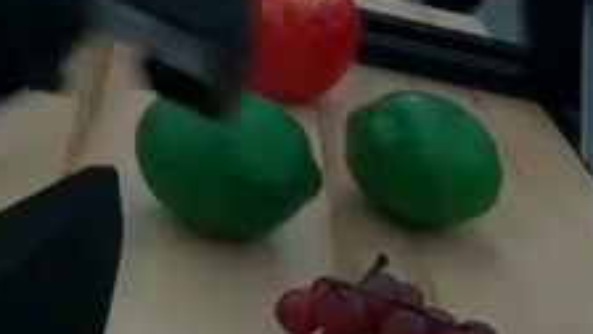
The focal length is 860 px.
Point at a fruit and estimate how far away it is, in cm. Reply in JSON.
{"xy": [422, 149], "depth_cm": 44.2}
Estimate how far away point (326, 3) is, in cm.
54.4
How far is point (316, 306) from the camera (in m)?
0.328
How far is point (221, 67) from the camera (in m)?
0.193
